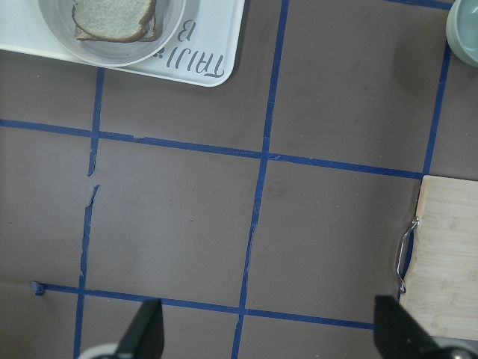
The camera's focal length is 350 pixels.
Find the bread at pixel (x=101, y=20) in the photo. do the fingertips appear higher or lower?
Lower.

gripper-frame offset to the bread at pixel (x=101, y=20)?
Left by 18.9 centimeters / up by 22.7 centimeters / forward by 30.7 centimeters.

